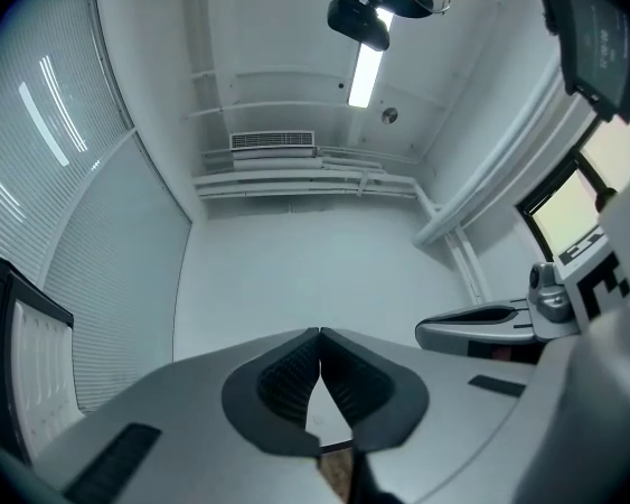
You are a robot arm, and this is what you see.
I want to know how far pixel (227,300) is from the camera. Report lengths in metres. 1.51 m
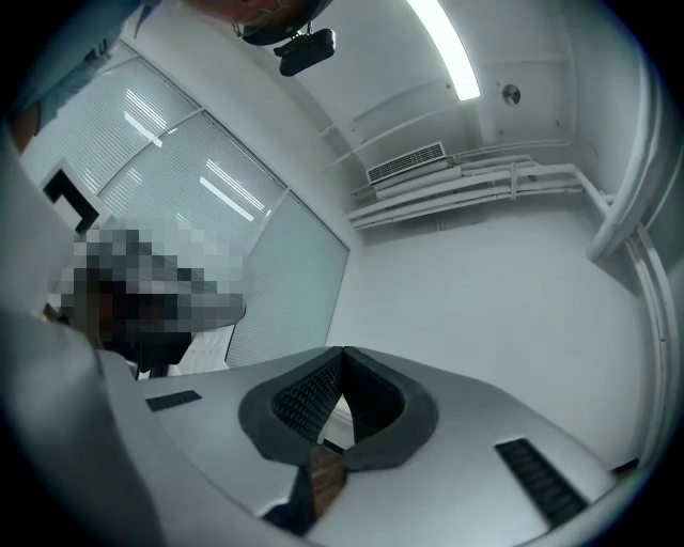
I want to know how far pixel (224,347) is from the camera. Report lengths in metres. 0.58 m
